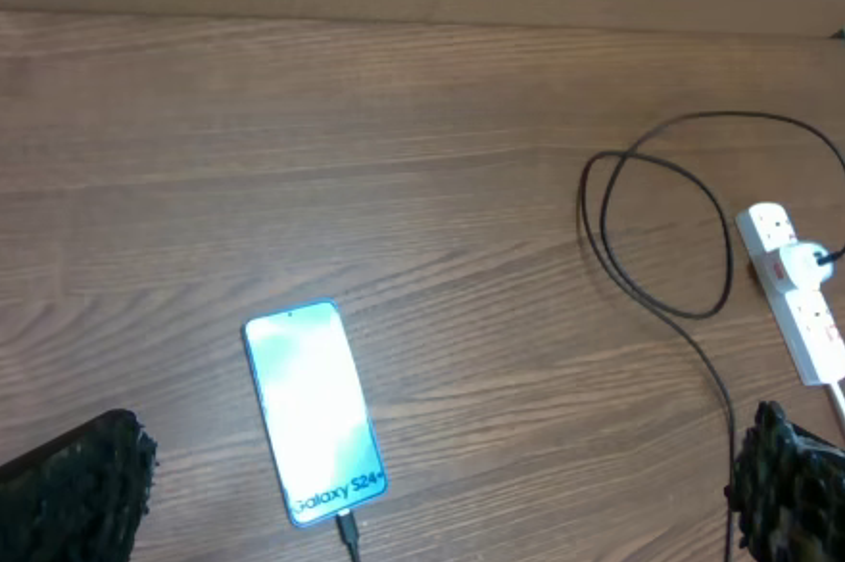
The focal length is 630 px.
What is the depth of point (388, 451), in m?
0.496
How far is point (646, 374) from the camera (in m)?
0.610
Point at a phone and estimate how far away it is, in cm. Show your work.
Pixel: (310, 394)
Endpoints: (284, 309), (341, 509)
Span in the image = √((341 - 284)² + (509 - 309)²) = 208 px
Actual span ≈ 15.7 cm
Distance = focal length × actual span / span in the image = 630 × 15.7 / 208 = 47.6 cm
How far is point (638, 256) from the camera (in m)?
0.661
